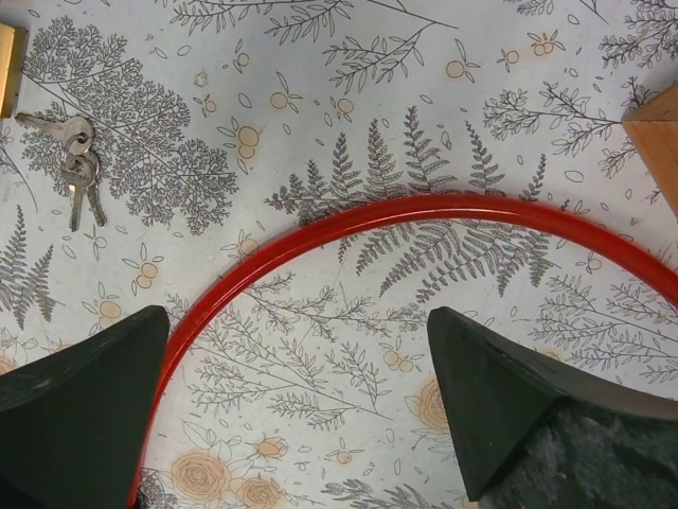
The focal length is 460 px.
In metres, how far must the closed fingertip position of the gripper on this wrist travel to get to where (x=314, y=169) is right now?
0.11

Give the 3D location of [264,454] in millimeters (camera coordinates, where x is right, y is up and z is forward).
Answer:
(-49, -130, 292)

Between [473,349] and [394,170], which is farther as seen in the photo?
[394,170]

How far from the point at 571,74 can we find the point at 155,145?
0.21 meters

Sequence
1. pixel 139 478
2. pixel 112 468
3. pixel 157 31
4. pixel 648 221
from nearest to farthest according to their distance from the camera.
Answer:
pixel 112 468
pixel 157 31
pixel 648 221
pixel 139 478

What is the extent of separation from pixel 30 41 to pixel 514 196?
26.3 centimetres

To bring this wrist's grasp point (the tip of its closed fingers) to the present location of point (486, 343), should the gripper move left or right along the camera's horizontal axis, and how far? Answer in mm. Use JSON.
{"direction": "right", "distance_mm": 48}

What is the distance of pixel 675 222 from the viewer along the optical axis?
25.5cm

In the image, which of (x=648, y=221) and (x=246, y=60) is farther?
(x=648, y=221)

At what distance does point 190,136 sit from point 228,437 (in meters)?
0.19

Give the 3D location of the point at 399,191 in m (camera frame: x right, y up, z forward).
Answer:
(0.032, 0.033, 0.247)

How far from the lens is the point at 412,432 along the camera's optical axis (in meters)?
0.29

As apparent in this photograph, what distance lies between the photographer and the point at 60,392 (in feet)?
0.26

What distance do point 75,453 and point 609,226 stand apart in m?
0.26

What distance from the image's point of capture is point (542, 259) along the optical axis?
10.20 inches

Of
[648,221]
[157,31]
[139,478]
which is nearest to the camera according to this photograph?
[157,31]

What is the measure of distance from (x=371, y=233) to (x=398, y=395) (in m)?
0.10

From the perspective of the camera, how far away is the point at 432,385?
0.918 feet

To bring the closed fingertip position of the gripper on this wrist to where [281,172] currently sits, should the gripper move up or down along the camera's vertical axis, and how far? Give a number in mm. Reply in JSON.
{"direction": "up", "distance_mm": 64}

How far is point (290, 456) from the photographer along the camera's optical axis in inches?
11.52

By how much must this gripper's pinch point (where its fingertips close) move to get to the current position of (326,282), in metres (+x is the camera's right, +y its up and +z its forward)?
(0.006, 0.004, 0.112)

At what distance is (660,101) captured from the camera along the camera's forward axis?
0.747ft

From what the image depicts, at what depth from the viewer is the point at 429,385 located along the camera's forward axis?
0.918 feet

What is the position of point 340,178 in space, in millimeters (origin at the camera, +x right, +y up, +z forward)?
(0, 40, 244)

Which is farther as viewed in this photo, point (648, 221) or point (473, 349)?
point (648, 221)

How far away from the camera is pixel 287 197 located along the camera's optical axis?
0.25 metres

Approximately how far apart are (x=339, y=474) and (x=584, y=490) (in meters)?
0.25
